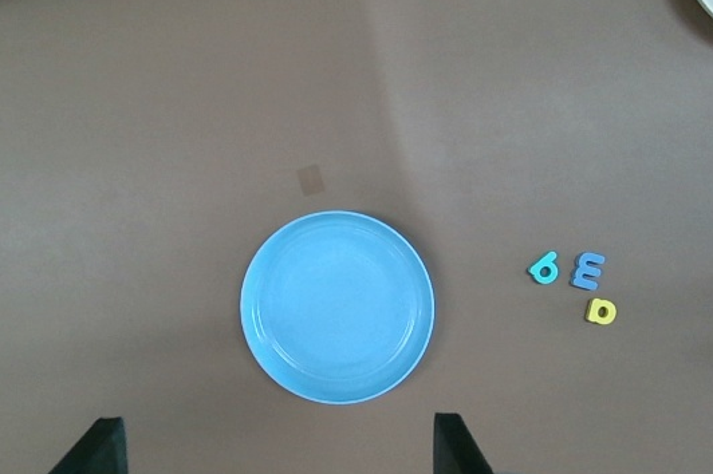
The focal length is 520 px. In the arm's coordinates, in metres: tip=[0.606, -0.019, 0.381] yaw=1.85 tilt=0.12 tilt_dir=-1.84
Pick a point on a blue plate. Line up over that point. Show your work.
Blue plate: at (335, 303)
Going straight down, the gripper lands at: (345, 279)
Error right in the picture ≈ -0.011 m
Error up in the picture ≈ -0.025 m
Picture right, in the arm's axes = (cos(yaw), sin(yaw)) = (cos(1.85), sin(1.85)) = (-0.276, 0.961)
Picture up, in the arm's axes = (-sin(yaw), cos(yaw)) = (-0.961, -0.276)
Move = error right * picture right + error up * picture up = -0.011 * (-0.276, 0.961) + (-0.025) * (-0.961, -0.276) = (0.027, -0.004) m
Goal = tip + move = (0.606, -0.019) + (0.027, -0.004) = (0.633, -0.023) m
Length of the move = sqrt(0.027^2 + (-0.004)^2) = 0.027 m
Lined up to begin with (within 0.02 m)? 0.027 >= 0.02, so no
